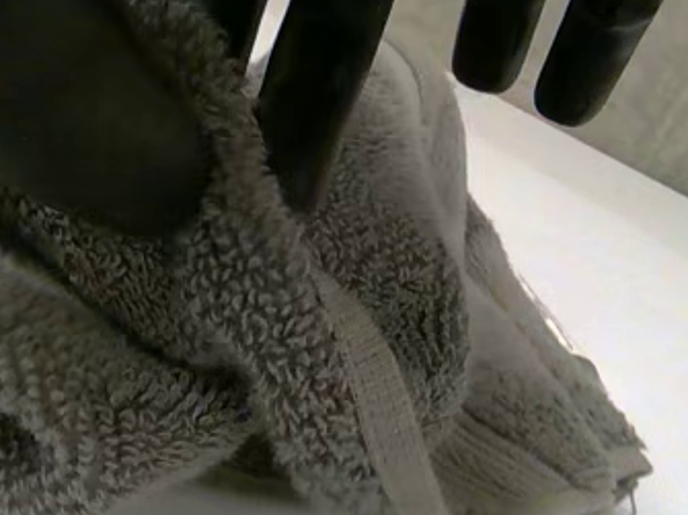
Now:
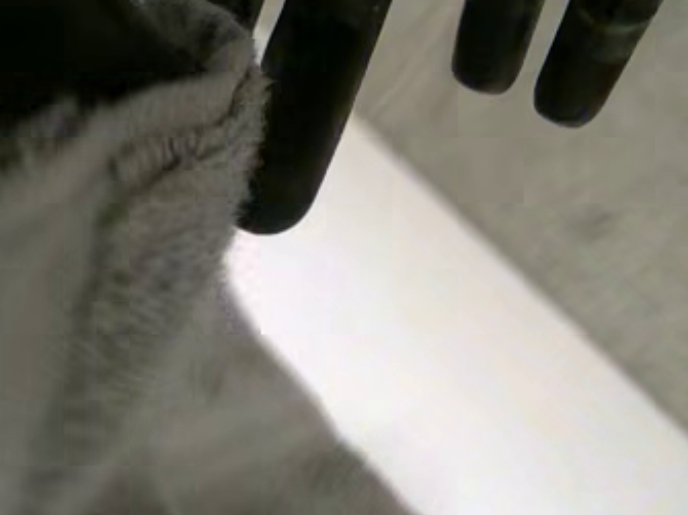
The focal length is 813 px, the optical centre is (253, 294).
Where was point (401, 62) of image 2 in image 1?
[671, 94]
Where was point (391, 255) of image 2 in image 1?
out of view
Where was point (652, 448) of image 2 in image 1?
out of view
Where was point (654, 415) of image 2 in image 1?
out of view
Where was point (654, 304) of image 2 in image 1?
out of view
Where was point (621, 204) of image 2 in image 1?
out of view
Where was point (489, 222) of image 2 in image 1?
out of view
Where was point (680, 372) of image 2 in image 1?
out of view
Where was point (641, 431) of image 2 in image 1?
out of view
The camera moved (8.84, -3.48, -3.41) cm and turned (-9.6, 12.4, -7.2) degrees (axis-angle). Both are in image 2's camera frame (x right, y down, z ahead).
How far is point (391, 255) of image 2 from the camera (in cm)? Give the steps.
In image 1: out of view, so can't triangulate
Depth ≈ 57.9 cm
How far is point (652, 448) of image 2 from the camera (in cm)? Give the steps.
In image 1: out of view, so can't triangulate
Depth ≈ 56.3 cm
